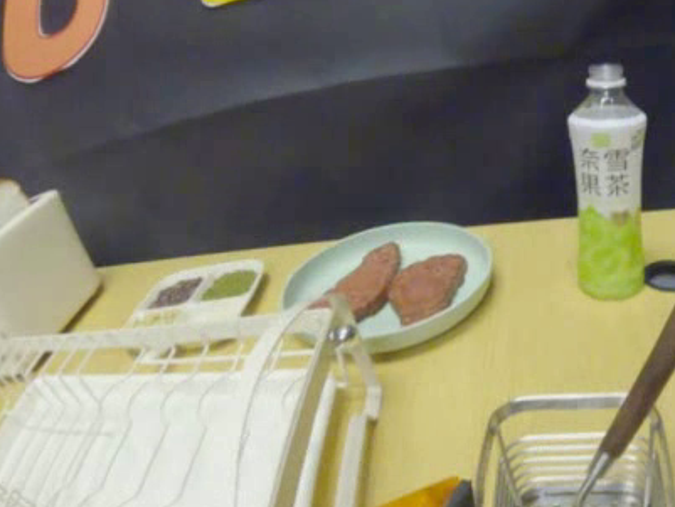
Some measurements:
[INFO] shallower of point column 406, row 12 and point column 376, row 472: point column 376, row 472
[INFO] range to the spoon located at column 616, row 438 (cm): 18
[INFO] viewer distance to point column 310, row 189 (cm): 78
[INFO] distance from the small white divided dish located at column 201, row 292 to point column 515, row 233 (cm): 38
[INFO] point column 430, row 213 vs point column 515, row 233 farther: point column 430, row 213
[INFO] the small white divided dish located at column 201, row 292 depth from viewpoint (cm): 64
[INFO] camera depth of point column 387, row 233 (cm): 62
